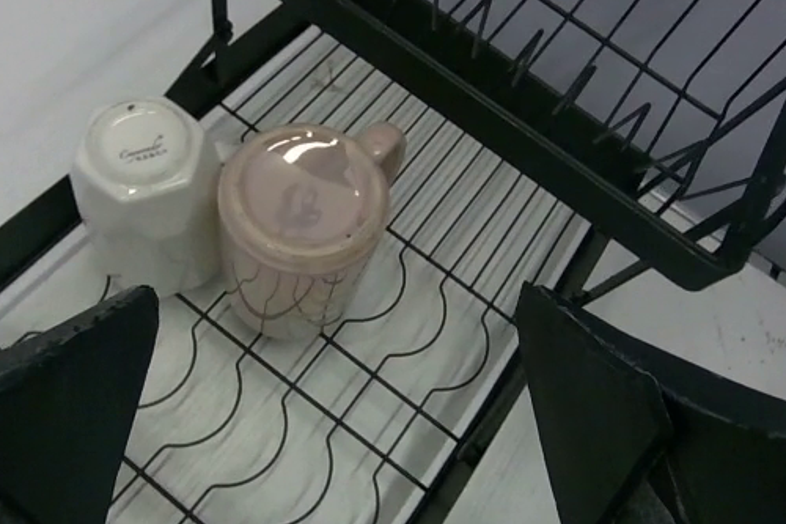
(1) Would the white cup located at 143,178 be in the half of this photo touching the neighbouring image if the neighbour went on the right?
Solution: No.
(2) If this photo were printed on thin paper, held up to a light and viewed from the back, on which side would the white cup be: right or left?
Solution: Right.
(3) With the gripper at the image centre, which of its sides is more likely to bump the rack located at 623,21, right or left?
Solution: Right.
